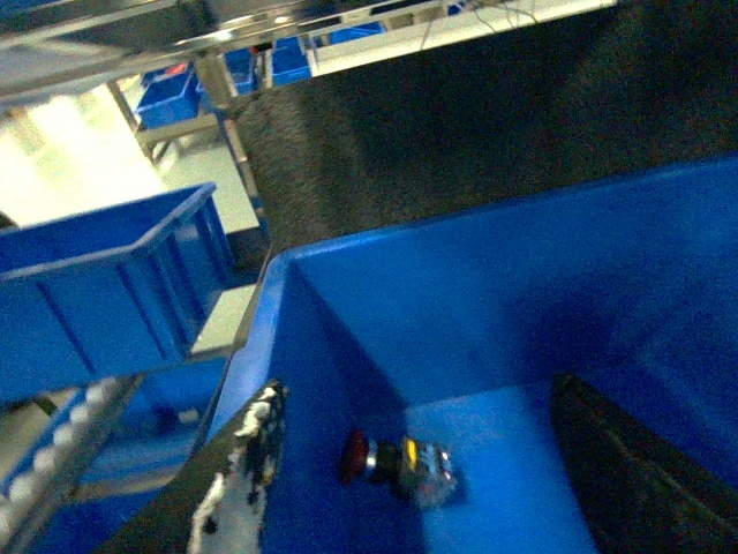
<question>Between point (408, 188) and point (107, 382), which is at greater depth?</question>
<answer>point (107, 382)</answer>
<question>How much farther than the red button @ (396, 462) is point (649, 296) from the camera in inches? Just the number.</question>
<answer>2.0</answer>
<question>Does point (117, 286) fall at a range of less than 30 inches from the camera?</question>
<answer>Yep.</answer>
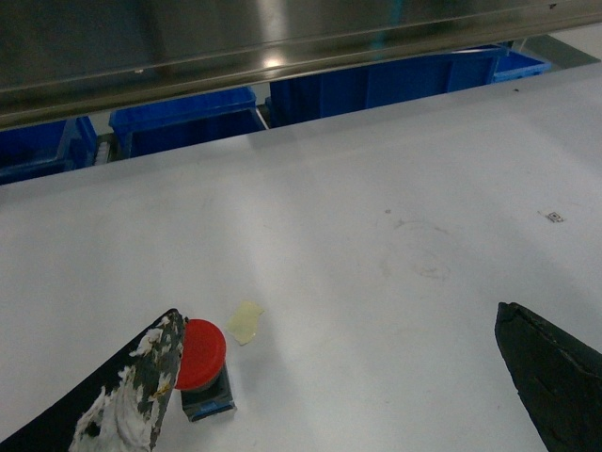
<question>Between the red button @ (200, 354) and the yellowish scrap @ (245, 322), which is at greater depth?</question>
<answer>yellowish scrap</answer>
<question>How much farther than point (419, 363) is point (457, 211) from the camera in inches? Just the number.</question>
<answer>3.8</answer>
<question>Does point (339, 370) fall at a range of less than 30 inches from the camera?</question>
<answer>Yep.</answer>
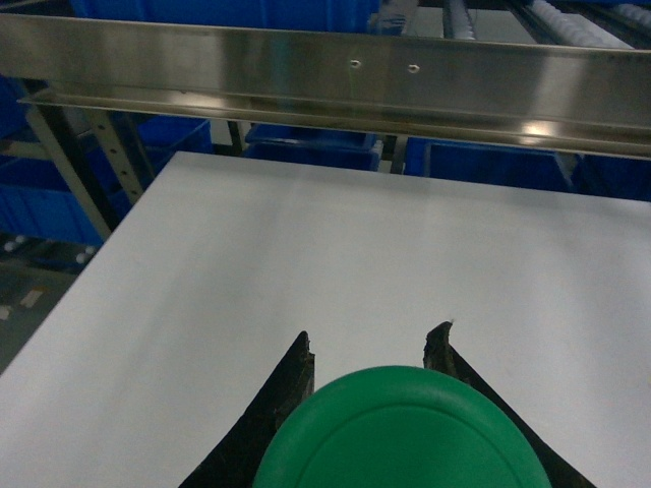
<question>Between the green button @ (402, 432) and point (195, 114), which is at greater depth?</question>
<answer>point (195, 114)</answer>
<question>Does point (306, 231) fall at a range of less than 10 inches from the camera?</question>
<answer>Nope.</answer>
